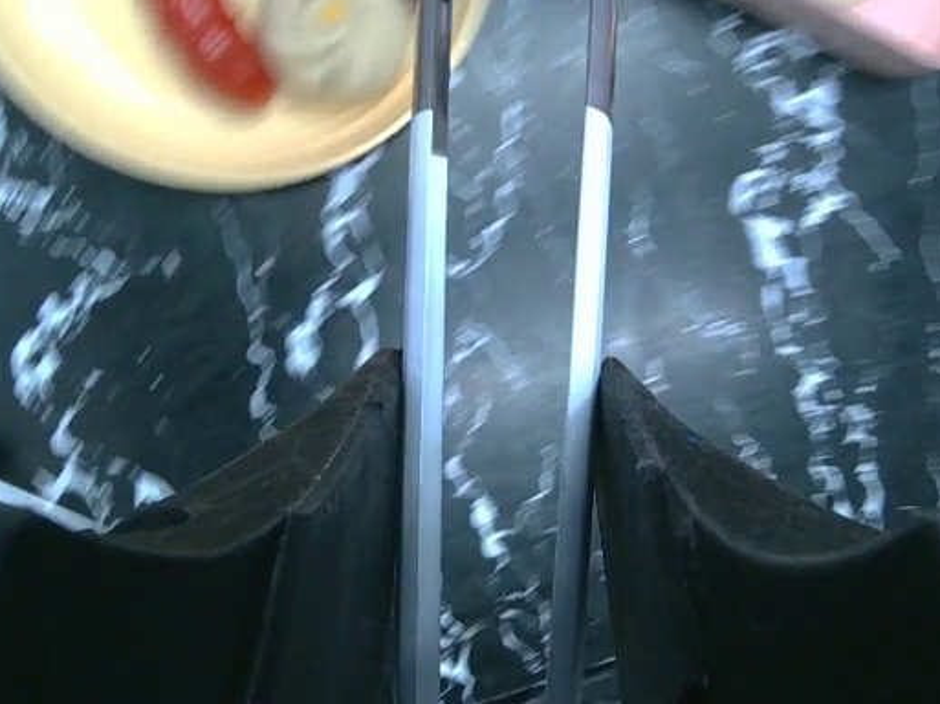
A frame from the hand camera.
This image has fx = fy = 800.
claw tip to the plate at <41, 30> distance	25.7 centimeters
